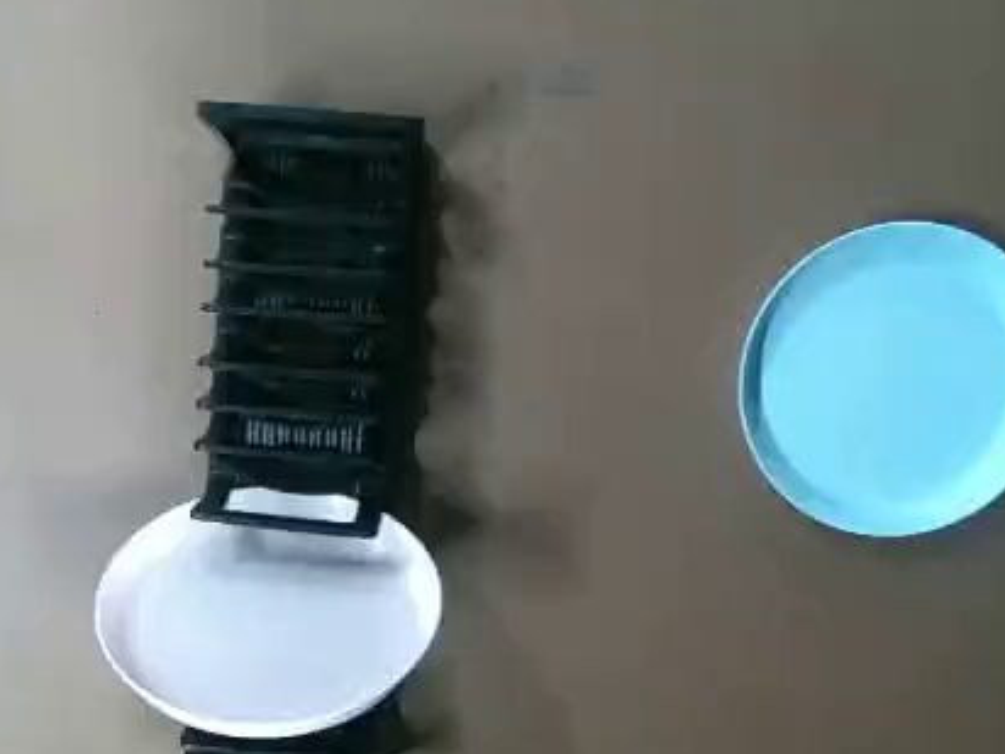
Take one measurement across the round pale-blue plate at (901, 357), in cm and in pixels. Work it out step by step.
True size ≈ 18.6 cm
Edge pixels: (901, 223), (901, 535)
Apparent size = 535 − 223 = 312 px
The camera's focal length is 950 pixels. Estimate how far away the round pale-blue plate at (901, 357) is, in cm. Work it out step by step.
Depth = focal length × true size ÷ apparent size = 950 × 18.6 ÷ 312 = 56.6 cm
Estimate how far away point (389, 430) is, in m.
0.564
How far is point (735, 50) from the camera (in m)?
0.546
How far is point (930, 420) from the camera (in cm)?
56.8
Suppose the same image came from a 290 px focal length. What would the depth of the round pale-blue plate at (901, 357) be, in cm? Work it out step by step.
Depth = focal length × true size ÷ apparent size = 290 × 18.6 ÷ 312 = 17.3 cm
